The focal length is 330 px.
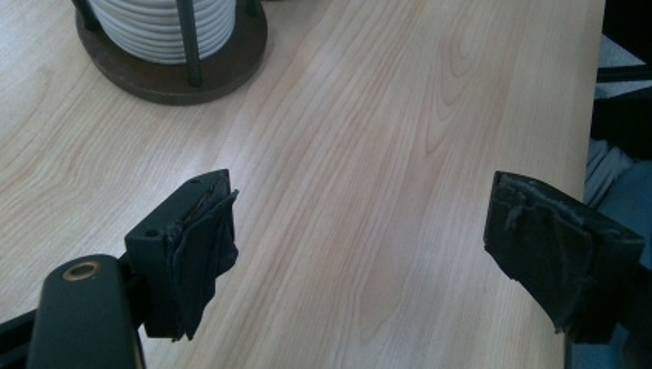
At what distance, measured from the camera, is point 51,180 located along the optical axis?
168 mm

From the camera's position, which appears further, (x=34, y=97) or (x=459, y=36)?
(x=459, y=36)

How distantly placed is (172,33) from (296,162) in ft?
0.31

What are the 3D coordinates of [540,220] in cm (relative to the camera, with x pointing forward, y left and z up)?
(7.5, -4.9, -0.8)

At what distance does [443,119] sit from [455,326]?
140 millimetres

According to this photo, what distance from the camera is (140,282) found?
0.214 ft

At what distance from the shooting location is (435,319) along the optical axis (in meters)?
0.19

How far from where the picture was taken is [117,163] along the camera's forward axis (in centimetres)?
17.8

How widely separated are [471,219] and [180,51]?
20.5 centimetres

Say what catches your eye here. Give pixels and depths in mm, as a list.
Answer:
- cup holder [172,73]: 190 mm

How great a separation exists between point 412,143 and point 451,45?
0.338 feet

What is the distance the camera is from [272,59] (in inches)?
8.80

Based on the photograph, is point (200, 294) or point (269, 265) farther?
point (269, 265)

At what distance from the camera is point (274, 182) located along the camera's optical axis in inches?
7.74

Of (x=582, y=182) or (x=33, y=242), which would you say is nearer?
(x=33, y=242)

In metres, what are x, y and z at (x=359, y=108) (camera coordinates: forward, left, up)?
(0.228, -0.023, 0.052)

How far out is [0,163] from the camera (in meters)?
0.16

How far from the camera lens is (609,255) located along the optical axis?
6.1cm
